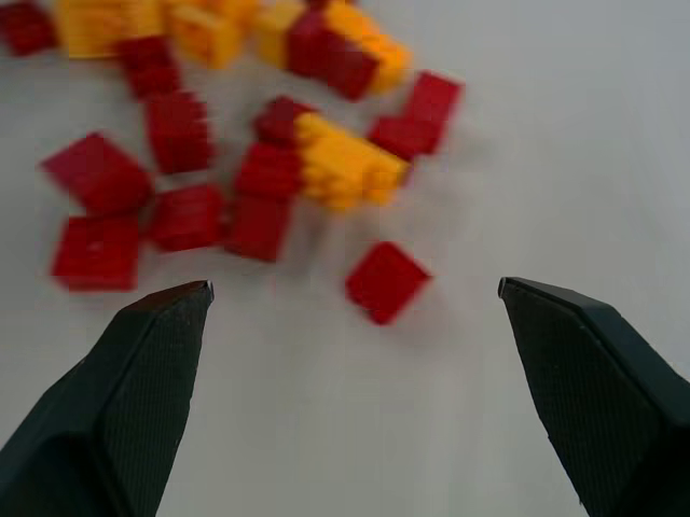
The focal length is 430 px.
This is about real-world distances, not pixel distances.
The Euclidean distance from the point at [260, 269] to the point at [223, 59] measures 15.1 centimetres.
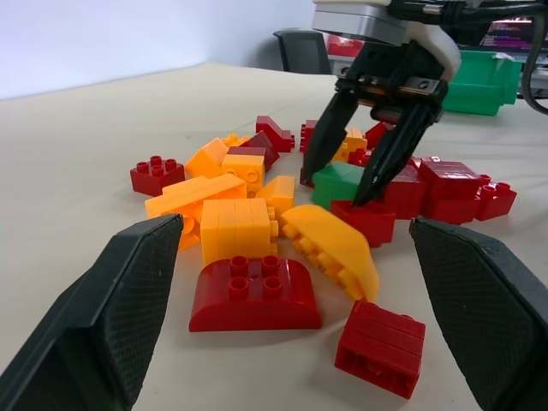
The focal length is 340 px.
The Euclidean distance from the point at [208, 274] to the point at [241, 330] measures 3.2 centimetres.
